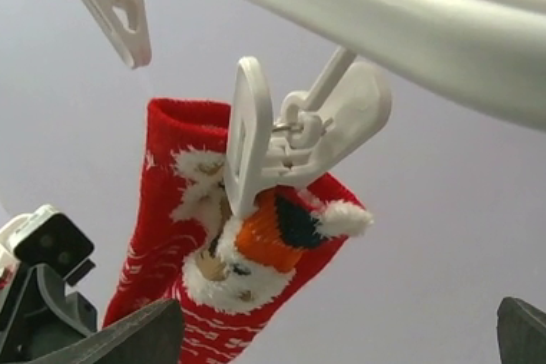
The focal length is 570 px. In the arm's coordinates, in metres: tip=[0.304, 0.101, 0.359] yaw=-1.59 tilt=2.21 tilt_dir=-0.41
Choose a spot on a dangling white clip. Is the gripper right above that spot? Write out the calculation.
Dangling white clip: pixel (328, 121)
Spot straight below the gripper: (337, 313)
Gap right in the picture ≈ 0.020 m
Gap up in the picture ≈ -0.018 m, after correcting for the viewing angle (in raw pixels, the point is above the landing spot)
Picture right, in the arm's axes = (cos(yaw), sin(yaw)) = (cos(-1.59), sin(-1.59)) = (-0.019, -1.000)
Picture up, in the arm's axes = (-sin(yaw), cos(yaw)) = (1.000, -0.019)
Move = gap right × picture right + gap up × picture up = 0.020 × (-0.019, -1.000) + (-0.018) × (1.000, -0.019) = (-0.018, -0.020) m
Target = tip + move = (0.304, 0.101) + (-0.018, -0.020) = (0.286, 0.081) m
Distance to move = √((-0.018)² + (-0.020)²) = 0.027 m
Lined up (within 0.02 m)? 0.027 ≥ 0.02, so no
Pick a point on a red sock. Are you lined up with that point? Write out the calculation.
Red sock: pixel (232, 270)
Spot straight below the gripper: (337, 313)
Gap right in the picture ≈ -0.022 m
Gap up in the picture ≈ 0.011 m
Picture right, in the arm's axes = (cos(yaw), sin(yaw)) = (cos(-1.59), sin(-1.59)) = (-0.019, -1.000)
Picture up, in the arm's axes = (-sin(yaw), cos(yaw)) = (1.000, -0.019)
Move = gap right × picture right + gap up × picture up = -0.022 × (-0.019, -1.000) + 0.011 × (1.000, -0.019) = (0.011, 0.022) m
Target = tip + move = (0.304, 0.101) + (0.011, 0.022) = (0.315, 0.123) m
Distance to move = √(0.011² + 0.022²) = 0.025 m
Lined up (within 0.02 m)? 0.025 ≥ 0.02, so no
